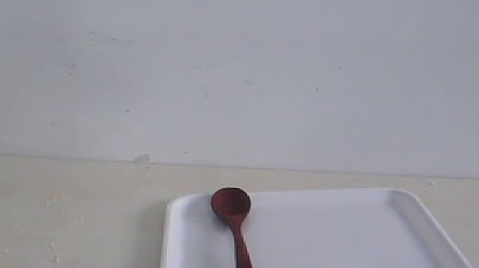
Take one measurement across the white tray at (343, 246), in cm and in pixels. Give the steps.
Real span ≈ 26.3 cm
Edge pixels: (162, 254), (454, 244)
Span in the image = √((454 − 162)² + (254 − 244)²) = 292 px
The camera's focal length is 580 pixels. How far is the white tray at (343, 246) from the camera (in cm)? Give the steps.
Distance from the camera = focal length × real span ÷ span in the image = 580 × 26.3 ÷ 292 = 52.2 cm
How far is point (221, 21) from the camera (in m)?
0.624
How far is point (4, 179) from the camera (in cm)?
67.7
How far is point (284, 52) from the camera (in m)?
0.632
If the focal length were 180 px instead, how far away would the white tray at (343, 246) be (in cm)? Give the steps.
Distance from the camera = focal length × real span ÷ span in the image = 180 × 26.3 ÷ 292 = 16.2 cm
